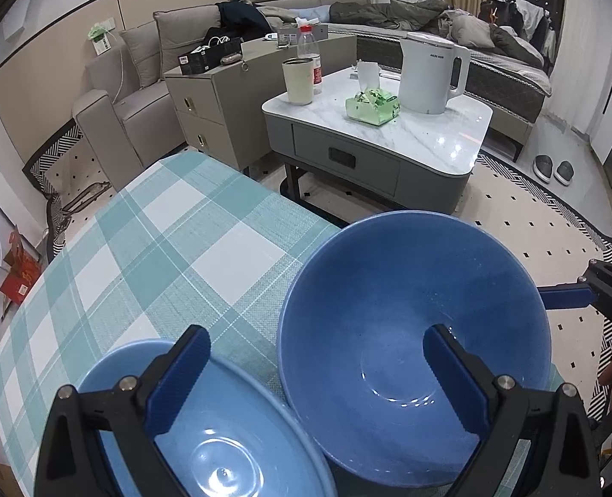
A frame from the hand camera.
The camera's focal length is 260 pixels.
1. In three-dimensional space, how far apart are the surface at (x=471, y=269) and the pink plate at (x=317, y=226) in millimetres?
Pink plate not found.
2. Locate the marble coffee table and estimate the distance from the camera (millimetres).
(x=425, y=133), 542mm
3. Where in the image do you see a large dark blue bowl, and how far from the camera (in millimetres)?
(x=413, y=331), 191mm
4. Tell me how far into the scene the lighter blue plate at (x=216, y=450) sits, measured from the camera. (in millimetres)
145
